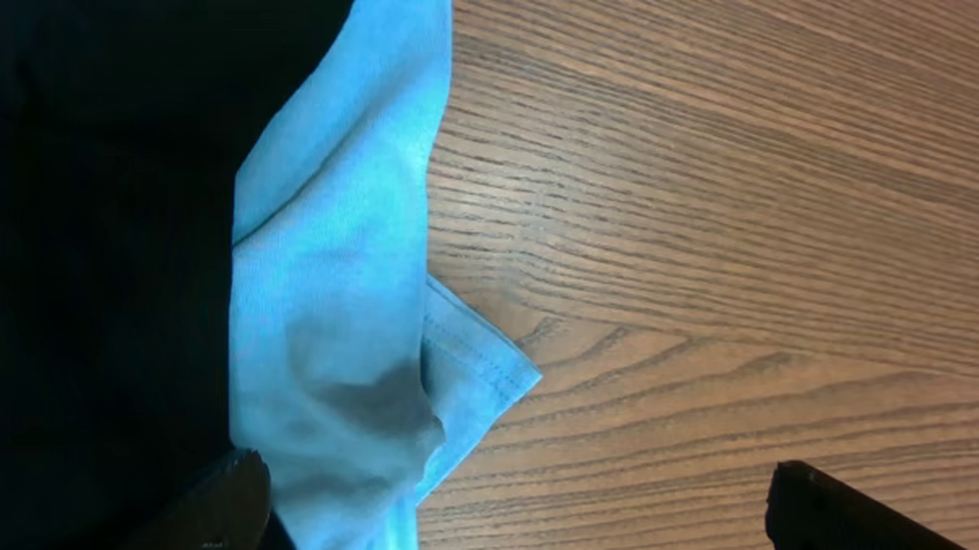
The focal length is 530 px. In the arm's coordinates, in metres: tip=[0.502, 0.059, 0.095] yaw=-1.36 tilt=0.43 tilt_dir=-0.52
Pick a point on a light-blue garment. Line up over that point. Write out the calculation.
Light-blue garment: pixel (377, 373)
Where the gripper would land: (441, 353)
Offset right in the picture ≈ -0.022 m
Offset up in the picture ≈ -0.003 m
Picture right, in the arm's axes = (cos(yaw), sin(yaw)) = (cos(-1.36), sin(-1.36)) = (0.209, -0.978)
Picture up, in the arm's axes = (-sin(yaw), cos(yaw)) = (0.978, 0.209)
Move = offset right · picture right + offset up · picture up = -0.022 · (0.209, -0.978) + (-0.003) · (0.978, 0.209) = (-0.008, 0.021) m
New position = tip + move = (0.502, 0.059) + (-0.008, 0.021) = (0.494, 0.080) m
Length of the move = √((-0.008)² + 0.021²) = 0.022 m
Lined up to begin with (within 0.02 m)? 0.022 ≥ 0.02, so no
